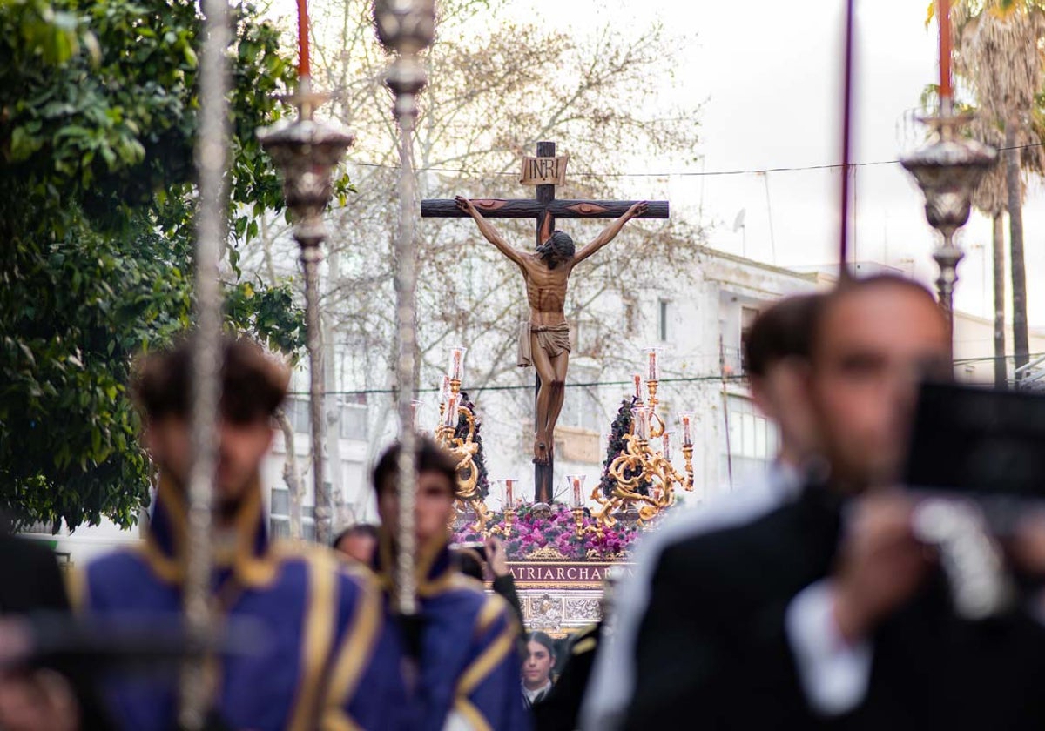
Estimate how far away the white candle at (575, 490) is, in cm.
2859.7
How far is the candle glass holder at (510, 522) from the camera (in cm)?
2787.3
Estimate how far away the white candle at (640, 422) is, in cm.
2905.5
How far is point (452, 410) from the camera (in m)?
28.72
